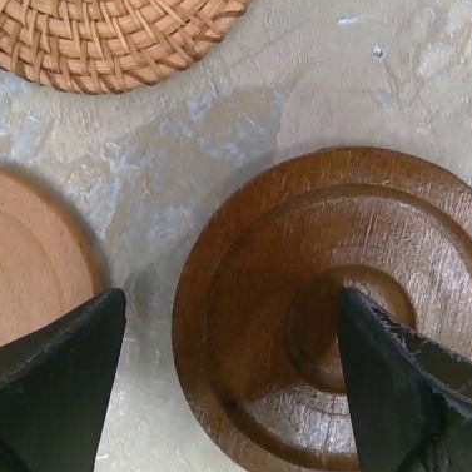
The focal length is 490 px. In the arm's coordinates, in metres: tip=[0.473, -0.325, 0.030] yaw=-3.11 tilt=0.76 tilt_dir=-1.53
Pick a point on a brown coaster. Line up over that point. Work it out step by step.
Brown coaster: at (90, 3)
Going straight down, the gripper lands at: (229, 298)
Error right in the image ≈ -0.039 m
Error up in the image ≈ 0.086 m
Image right, in the arm's axes = (cos(yaw), sin(yaw)) = (cos(-3.11), sin(-3.11)) = (-1.000, -0.032)
Image up, in the arm's axes = (-sin(yaw), cos(yaw)) = (0.032, -1.000)
Move = error right × image right + error up × image up = -0.039 × (-1.000, -0.032) + 0.086 × (0.032, -1.000) = (0.042, -0.085) m
Goal = tip + move = (0.473, -0.325) + (0.042, -0.085) = (0.515, -0.410) m
Distance to move = √(0.042² + (-0.085)²) = 0.095 m
Already lined up (within 0.02 m)? 0.095 ≥ 0.02, so no
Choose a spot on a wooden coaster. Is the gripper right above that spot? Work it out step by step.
Wooden coaster: at (371, 219)
Going straight down, the gripper lands at: (229, 298)
Error right in the image ≈ 0.042 m
Error up in the image ≈ 0.025 m
Image right, in the arm's axes = (cos(yaw), sin(yaw)) = (cos(-3.11), sin(-3.11)) = (-1.000, -0.032)
Image up, in the arm's axes = (-sin(yaw), cos(yaw)) = (0.032, -1.000)
Move = error right × image right + error up × image up = 0.042 × (-1.000, -0.032) + 0.025 × (0.032, -1.000) = (-0.041, -0.026) m
Goal = tip + move = (0.473, -0.325) + (-0.041, -0.026) = (0.432, -0.351) m
Distance to move = √((-0.041)² + (-0.026)²) = 0.049 m
Lined up (within 0.02 m)? 0.049 ≥ 0.02, so no
